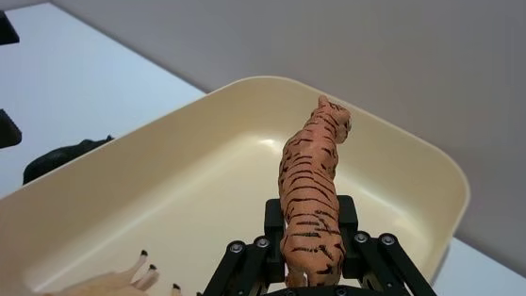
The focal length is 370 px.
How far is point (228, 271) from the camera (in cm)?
13.9
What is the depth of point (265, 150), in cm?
40.7
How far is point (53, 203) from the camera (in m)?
0.269
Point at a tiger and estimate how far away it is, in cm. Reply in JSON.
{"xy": [313, 251], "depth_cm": 14.1}
